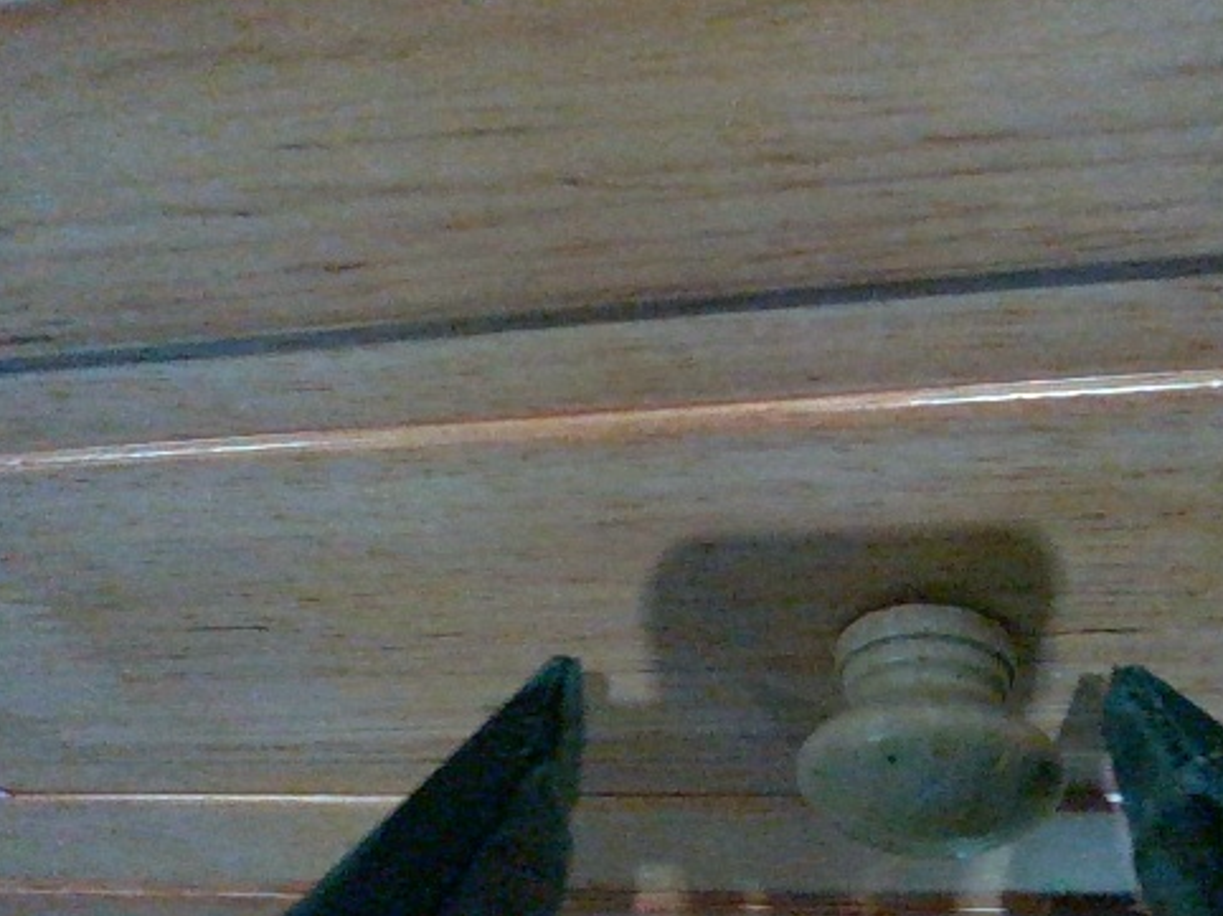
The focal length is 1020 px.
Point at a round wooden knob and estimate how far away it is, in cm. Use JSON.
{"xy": [929, 739], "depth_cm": 8.9}
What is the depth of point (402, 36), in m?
0.06
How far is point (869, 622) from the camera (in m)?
0.10
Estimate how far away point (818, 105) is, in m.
0.07
